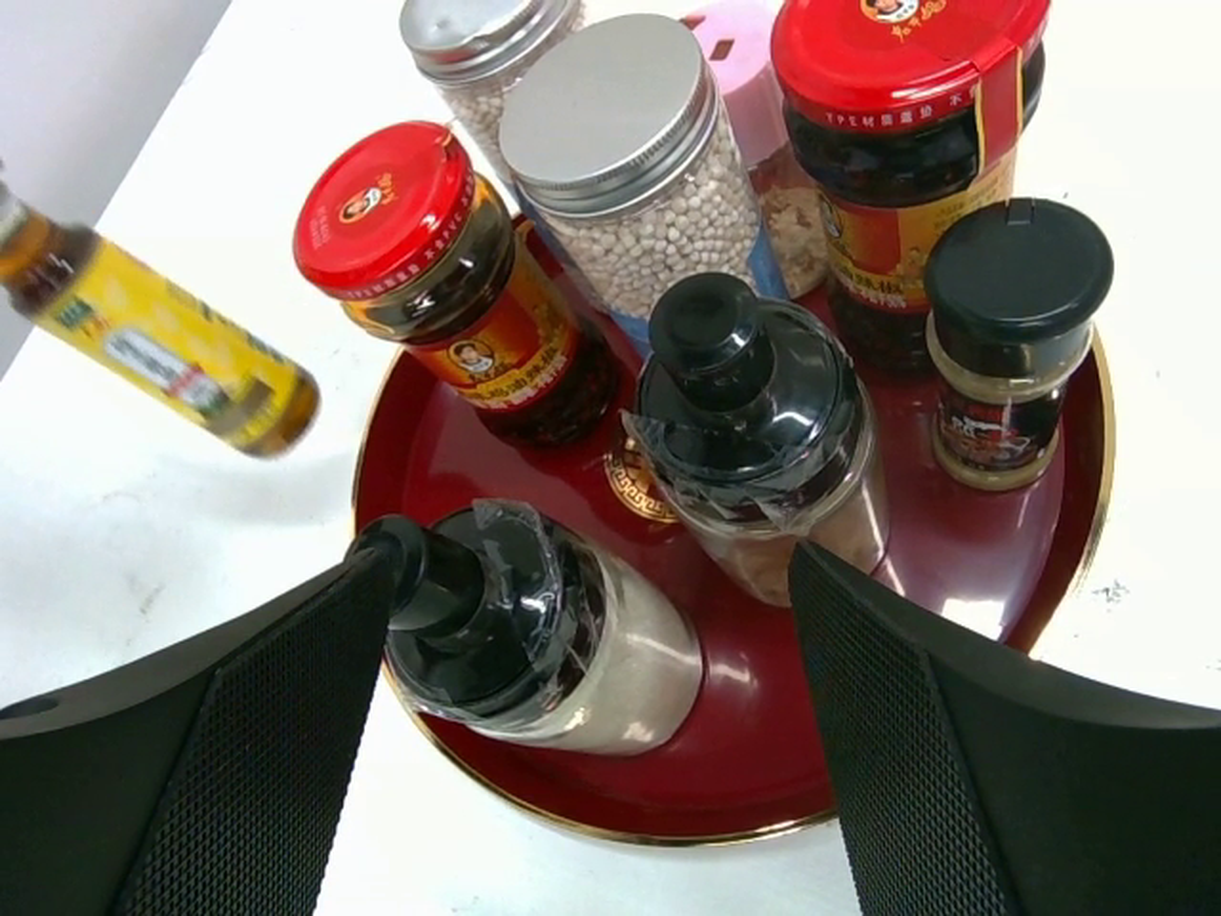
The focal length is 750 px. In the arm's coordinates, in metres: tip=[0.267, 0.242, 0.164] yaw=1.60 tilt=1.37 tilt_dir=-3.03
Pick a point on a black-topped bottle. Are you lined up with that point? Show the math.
Black-topped bottle: pixel (527, 638)
Spot straight below the gripper: (762, 691)
Gap right in the picture: about -0.031 m
Gap up in the picture: about -0.005 m (measured parallel to the ground, though from here the point appears above the landing spot)
Picture right, in the arm's axes = (cos(yaw), sin(yaw)) = (cos(1.60), sin(1.60)) = (-0.029, 1.000)
Picture up, in the arm's axes = (-sin(yaw), cos(yaw)) = (-1.000, -0.029)
Move = gap right * picture right + gap up * picture up = -0.031 * (-0.029, 1.000) + (-0.005) * (-1.000, -0.029) = (0.006, -0.031) m
Goal = tip + move = (0.267, 0.242) + (0.006, -0.031) = (0.273, 0.211) m
Distance to move = sqrt(0.006^2 + (-0.031)^2) = 0.032 m
Lined up (within 0.02 m)? 0.032 >= 0.02, so no
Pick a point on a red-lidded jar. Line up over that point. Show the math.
Red-lidded jar: pixel (405, 237)
Spot straight below the gripper: (762, 691)
Gap right in the picture: about -0.061 m
Gap up in the picture: about 0.111 m
Picture right, in the arm's axes = (cos(yaw), sin(yaw)) = (cos(1.60), sin(1.60)) = (-0.029, 1.000)
Picture up, in the arm's axes = (-sin(yaw), cos(yaw)) = (-1.000, -0.029)
Move = gap right * picture right + gap up * picture up = -0.061 * (-0.029, 1.000) + 0.111 * (-1.000, -0.029) = (-0.109, -0.064) m
Goal = tip + move = (0.267, 0.242) + (-0.109, -0.064) = (0.158, 0.178) m
Distance to move = sqrt((-0.109)^2 + (-0.064)^2) = 0.126 m
Lined up before moving (within 0.02 m)? 0.126 >= 0.02, so no
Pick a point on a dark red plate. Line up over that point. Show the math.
Dark red plate: pixel (989, 562)
Spot straight below the gripper: (762, 691)
Gap right in the picture: about 0.082 m
Gap up in the picture: about 0.035 m
Picture right, in the arm's axes = (cos(yaw), sin(yaw)) = (cos(1.60), sin(1.60)) = (-0.029, 1.000)
Picture up, in the arm's axes = (-sin(yaw), cos(yaw)) = (-1.000, -0.029)
Move = gap right * picture right + gap up * picture up = 0.082 * (-0.029, 1.000) + 0.035 * (-1.000, -0.029) = (-0.037, 0.081) m
Goal = tip + move = (0.267, 0.242) + (-0.037, 0.081) = (0.230, 0.323) m
Distance to move = sqrt((-0.037)^2 + 0.081^2) = 0.089 m
Lined up before moving (within 0.02 m)? 0.089 >= 0.02, so no
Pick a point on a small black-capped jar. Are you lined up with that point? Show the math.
Small black-capped jar: pixel (1019, 275)
Spot straight below the gripper: (762, 691)
Gap right in the picture: about 0.096 m
Gap up in the picture: about 0.068 m
Picture right, in the arm's axes = (cos(yaw), sin(yaw)) = (cos(1.60), sin(1.60)) = (-0.029, 1.000)
Picture up, in the arm's axes = (-sin(yaw), cos(yaw)) = (-1.000, -0.029)
Move = gap right * picture right + gap up * picture up = 0.096 * (-0.029, 1.000) + 0.068 * (-1.000, -0.029) = (-0.071, 0.094) m
Goal = tip + move = (0.267, 0.242) + (-0.071, 0.094) = (0.196, 0.336) m
Distance to move = sqrt((-0.071)^2 + 0.094^2) = 0.118 m
Lined up (within 0.02 m)? 0.118 >= 0.02, so no
